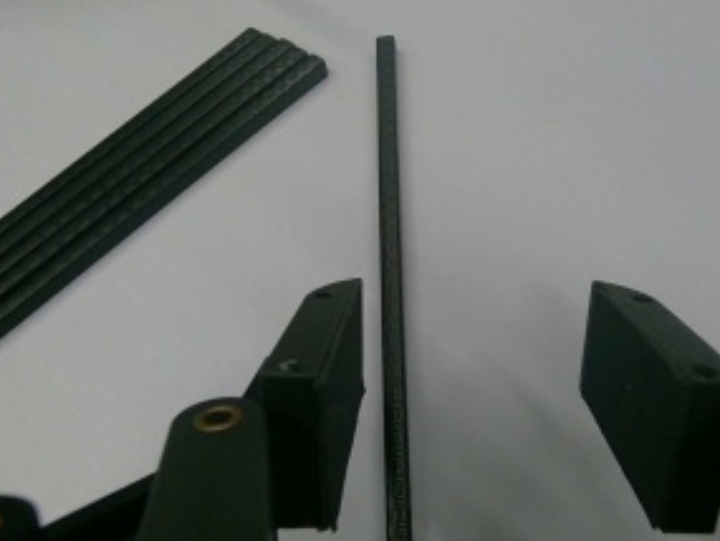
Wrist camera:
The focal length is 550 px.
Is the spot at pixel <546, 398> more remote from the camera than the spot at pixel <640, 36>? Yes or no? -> No
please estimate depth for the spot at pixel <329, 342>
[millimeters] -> 77 mm
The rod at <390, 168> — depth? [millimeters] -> 155 mm
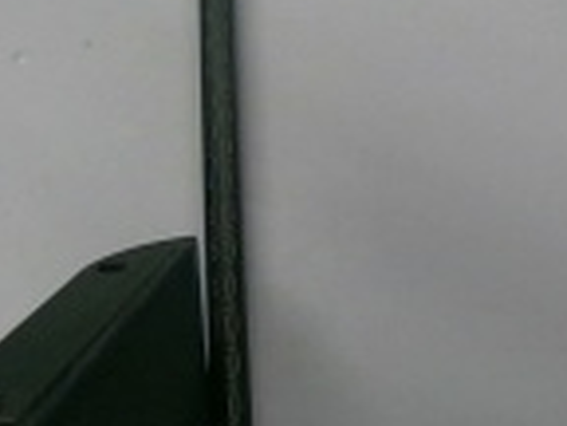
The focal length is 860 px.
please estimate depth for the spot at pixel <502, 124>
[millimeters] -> 121 mm
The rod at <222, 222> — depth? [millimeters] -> 120 mm
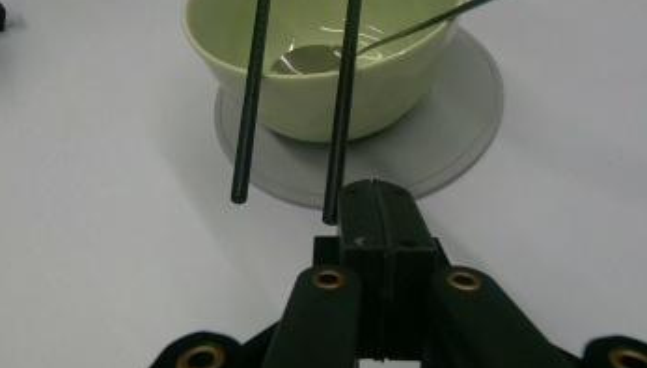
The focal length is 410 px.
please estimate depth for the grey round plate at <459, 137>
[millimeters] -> 200 mm
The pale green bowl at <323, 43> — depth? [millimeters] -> 231 mm
